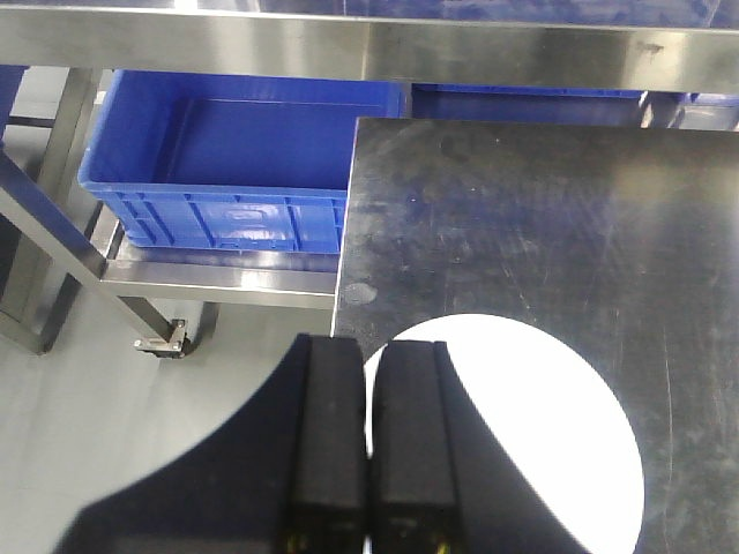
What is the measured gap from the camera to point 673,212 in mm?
447

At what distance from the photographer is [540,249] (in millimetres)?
436

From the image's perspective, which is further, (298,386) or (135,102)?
(135,102)

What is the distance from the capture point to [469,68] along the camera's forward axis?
0.448 meters

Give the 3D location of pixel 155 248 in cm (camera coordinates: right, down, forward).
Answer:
(-32.0, -0.2, 91.4)

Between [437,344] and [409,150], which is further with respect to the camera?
[409,150]

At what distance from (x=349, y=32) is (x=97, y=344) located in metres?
1.085

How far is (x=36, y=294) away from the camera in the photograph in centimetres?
125.8

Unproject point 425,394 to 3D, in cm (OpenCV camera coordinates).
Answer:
(1.1, 2.4, 9.5)

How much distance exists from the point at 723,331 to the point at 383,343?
23.3 centimetres

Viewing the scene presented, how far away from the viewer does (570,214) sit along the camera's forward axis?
0.451 meters

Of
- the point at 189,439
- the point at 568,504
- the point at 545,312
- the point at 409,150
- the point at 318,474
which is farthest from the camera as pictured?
the point at 189,439

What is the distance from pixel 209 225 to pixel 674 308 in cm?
63.4

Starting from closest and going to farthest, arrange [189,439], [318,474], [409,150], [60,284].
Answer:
[318,474]
[409,150]
[189,439]
[60,284]

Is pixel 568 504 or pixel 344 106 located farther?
pixel 344 106

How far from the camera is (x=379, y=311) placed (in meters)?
0.417

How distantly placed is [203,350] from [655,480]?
104.3 centimetres

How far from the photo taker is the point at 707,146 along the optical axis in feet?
1.569

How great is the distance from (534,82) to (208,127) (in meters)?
0.716

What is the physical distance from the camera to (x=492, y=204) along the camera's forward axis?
45.8 centimetres

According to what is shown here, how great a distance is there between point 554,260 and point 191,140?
30.28 inches

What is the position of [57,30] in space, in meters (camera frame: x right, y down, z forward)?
(-0.230, -0.169, 0.446)

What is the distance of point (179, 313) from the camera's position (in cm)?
130.5
